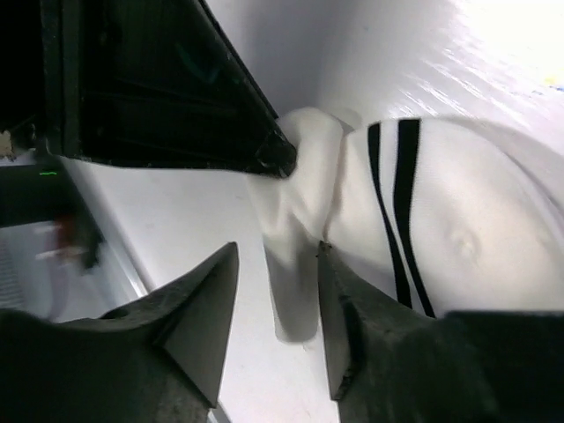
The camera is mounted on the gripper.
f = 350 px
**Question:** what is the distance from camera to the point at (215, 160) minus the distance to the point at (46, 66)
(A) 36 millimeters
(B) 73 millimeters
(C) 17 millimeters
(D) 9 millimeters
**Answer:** (A) 36 millimeters

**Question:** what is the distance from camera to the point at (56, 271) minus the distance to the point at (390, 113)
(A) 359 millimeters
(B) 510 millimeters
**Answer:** (A) 359 millimeters

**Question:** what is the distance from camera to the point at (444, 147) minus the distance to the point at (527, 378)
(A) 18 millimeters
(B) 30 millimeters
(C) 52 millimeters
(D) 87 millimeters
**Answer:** (D) 87 millimeters

